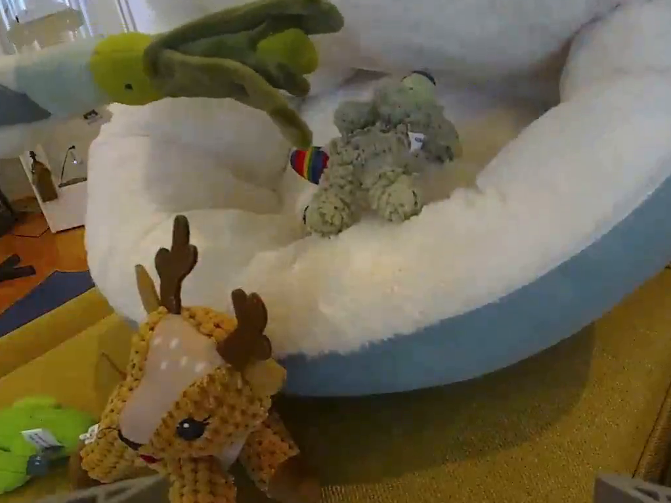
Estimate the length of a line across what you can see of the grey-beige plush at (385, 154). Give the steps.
True size ≈ 9.0 cm
Opposite edges: (319, 186), (452, 123)
Size in the image = √((452 − 319)² + (186 − 123)²) = 147 px
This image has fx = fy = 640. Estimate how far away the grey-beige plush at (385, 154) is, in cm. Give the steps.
Depth = focal length × true size / size in the image = 640 × 9.0 / 147 = 39.2 cm
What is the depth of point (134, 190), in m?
0.489
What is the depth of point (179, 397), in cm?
27.8
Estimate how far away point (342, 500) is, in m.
0.338
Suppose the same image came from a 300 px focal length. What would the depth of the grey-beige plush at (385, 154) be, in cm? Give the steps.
Depth = focal length × true size / size in the image = 300 × 9.0 / 147 = 18.4 cm
